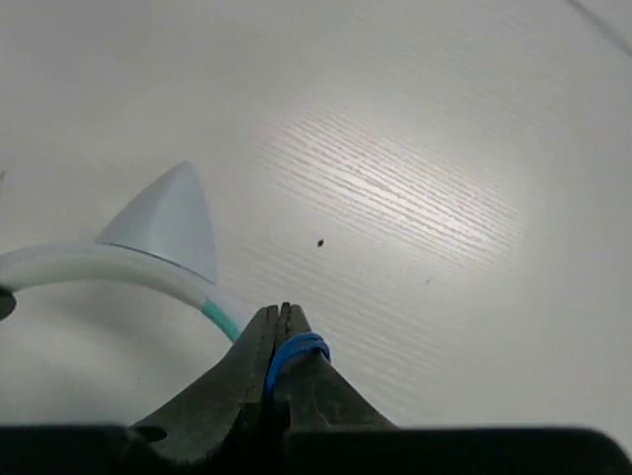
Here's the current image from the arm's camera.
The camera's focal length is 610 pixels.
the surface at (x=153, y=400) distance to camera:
33cm.
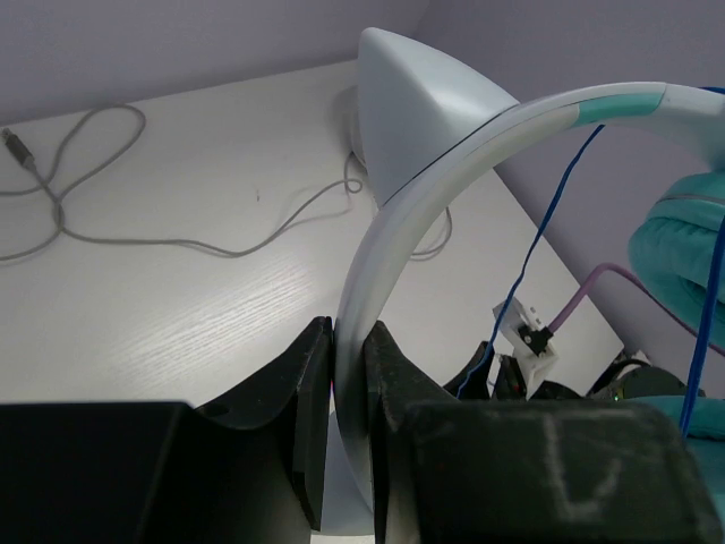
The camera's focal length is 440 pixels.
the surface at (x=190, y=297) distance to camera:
51cm.
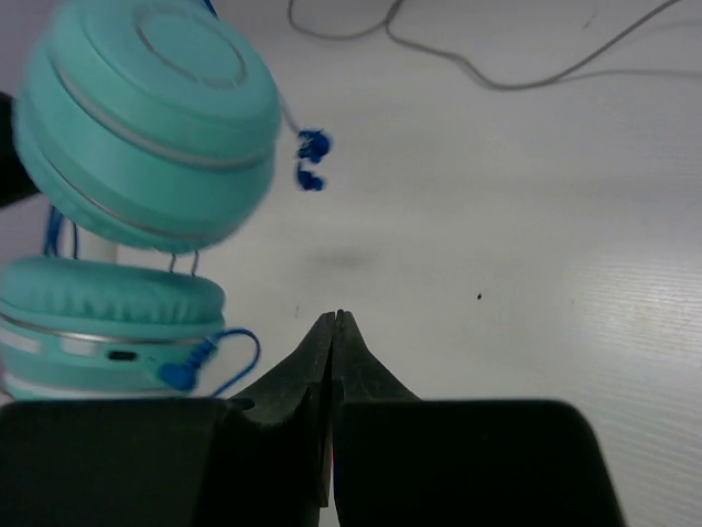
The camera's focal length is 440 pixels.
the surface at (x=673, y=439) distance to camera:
26cm.
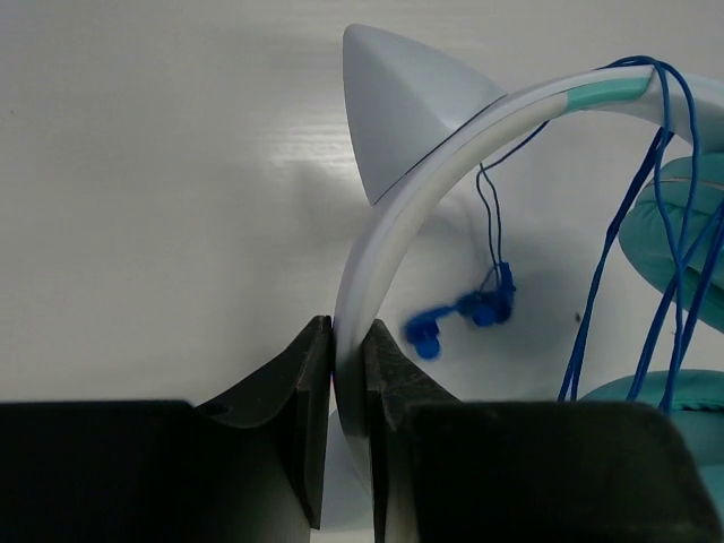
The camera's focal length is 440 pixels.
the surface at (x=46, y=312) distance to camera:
18cm.
